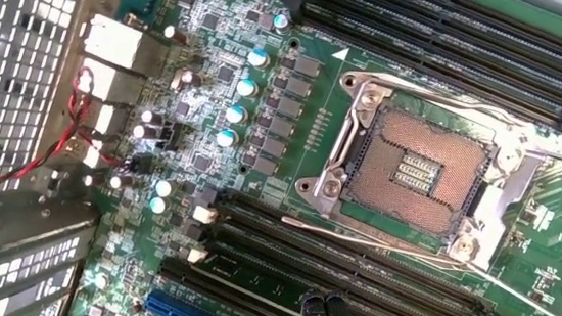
Moving the motherboard near <302, 148> toward the processor socket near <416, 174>: is that a move to the left or to the right in this view?
Answer:
right
Is a finger opening of 9.5 centimetres wide enough for the processor socket?
Answer:
yes
